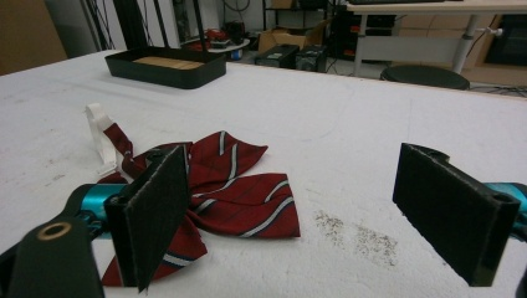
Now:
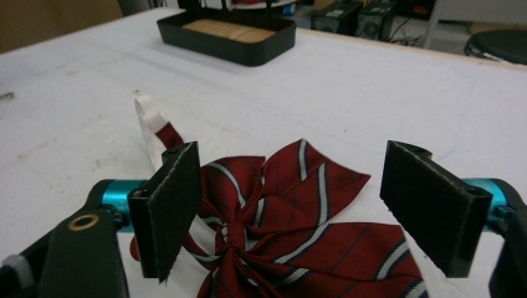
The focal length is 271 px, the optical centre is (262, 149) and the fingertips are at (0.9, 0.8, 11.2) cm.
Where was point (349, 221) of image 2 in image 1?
[252, 175]
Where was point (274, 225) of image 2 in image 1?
[195, 180]
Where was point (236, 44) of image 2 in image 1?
[173, 71]
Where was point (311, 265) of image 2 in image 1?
[219, 197]
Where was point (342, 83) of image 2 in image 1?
[260, 96]
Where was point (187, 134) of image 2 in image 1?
[131, 137]
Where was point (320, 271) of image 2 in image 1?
[225, 201]
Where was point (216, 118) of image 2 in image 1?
[157, 125]
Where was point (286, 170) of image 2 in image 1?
[209, 150]
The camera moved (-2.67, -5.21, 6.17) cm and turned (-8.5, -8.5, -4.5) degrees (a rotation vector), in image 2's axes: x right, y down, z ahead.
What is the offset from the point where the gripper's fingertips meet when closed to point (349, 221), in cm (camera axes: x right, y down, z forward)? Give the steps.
Match in image 1: (252, 175)
Lens distortion: small
Corrected for the turn = (252, 175) rotated by (8.5, 8.5, 4.5) degrees = (292, 135)
Parallax in y = 135 − 221 = -86 px
Pixels from centre = 135 − 149 = -14 px
Depth = (focal length × move down − pixels from centre × move ahead) / parallax = (271 × (-5.21) − (-14) × 6.17) / (-86) = (-1411.91 − (-86.38)) / (-86) = -1325.53 / (-86) = 15.4 cm
Right of the camera = (x − centre x) × depth / focal length = (349 − 262) × 15.4 / 271 = 4.9 cm
Down from the camera = (y − centre y) × depth / focal length = (221 − 149) × 15.4 / 271 = 4.1 cm
Offset = (right, down, depth) − fingertips = (4.9, 4.1, 15.4) − (0.9, 0.8, 11.2) = (4.0, 3.3, 4.2) cm
If I closed now, would that point be between the fingertips? no
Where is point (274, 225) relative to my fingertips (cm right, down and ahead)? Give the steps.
Match in image 1: (195, 180)
Lens distortion: small
Corrected for the turn = (195, 180) rotated by (8.5, 8.5, 4.5) degrees = (236, 136)
Parallax in y = 136 − 225 = -89 px
Pixels from centre = 136 − 149 = -13 px
Depth = (focal length × move down − pixels from centre × move ahead) / parallax = (271 × (-5.21) − (-13) × 6.17) / (-89) = (-1411.91 − (-80.21)) / (-89) = -1331.7 / (-89) = 15.0 cm
Right of the camera = (x − centre x) × depth / focal length = (274 − 262) × 15.0 / 271 = 0.7 cm
Down from the camera = (y − centre y) × depth / focal length = (225 − 149) × 15.0 / 271 = 4.2 cm
Offset = (right, down, depth) − fingertips = (0.7, 4.2, 15.0) − (0.9, 0.8, 11.2) = (-0.2, 3.4, 3.8) cm
If I closed now, would that point be between the fingertips? no
